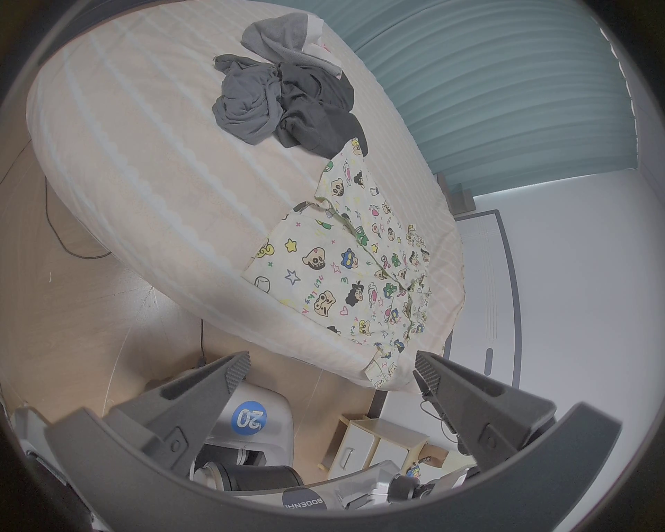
Of the point at (439, 301) and the point at (409, 286), the one sitting further away is the point at (439, 301).
The scene depth at the point at (232, 160) is 23.0 centimeters.
The distance from the camera to the point at (230, 200) is 22.7 centimeters.
The point at (305, 228) has a depth from the camera of 29.7 centimeters.
In this image, the depth of the point at (425, 151) is roughly 136.8 centimeters.
The vector from the point at (409, 286) to the point at (439, 301) has a length of 33.9 centimeters.
From the viewpoint of this photo, the point at (266, 343) is 30.3 centimeters away.
